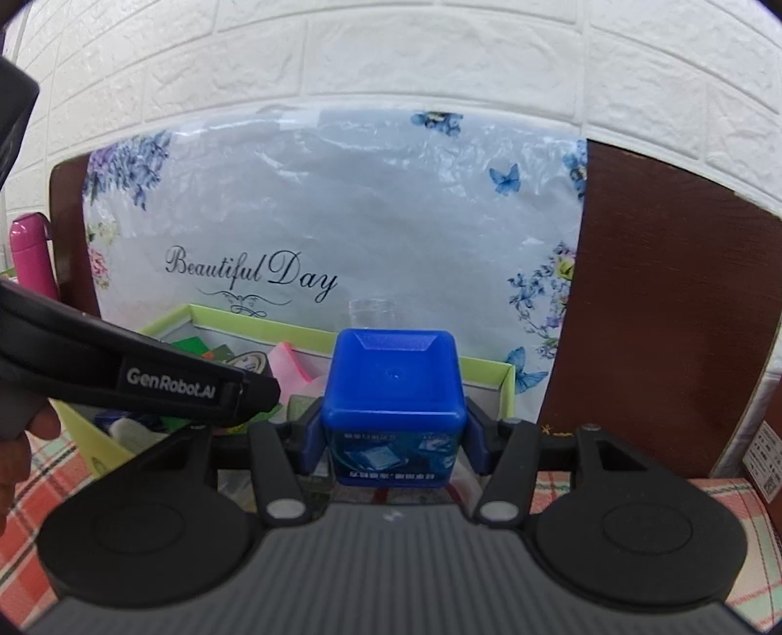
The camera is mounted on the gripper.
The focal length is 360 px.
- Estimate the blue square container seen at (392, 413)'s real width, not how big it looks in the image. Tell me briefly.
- 4.7 cm, roughly.
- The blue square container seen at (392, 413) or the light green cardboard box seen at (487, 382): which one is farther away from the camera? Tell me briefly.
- The light green cardboard box is further away.
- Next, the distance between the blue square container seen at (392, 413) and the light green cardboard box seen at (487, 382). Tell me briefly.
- I get 14.1 cm.
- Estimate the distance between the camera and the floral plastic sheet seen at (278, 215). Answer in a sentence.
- The camera is 24.2 cm from the floral plastic sheet seen at (278, 215).
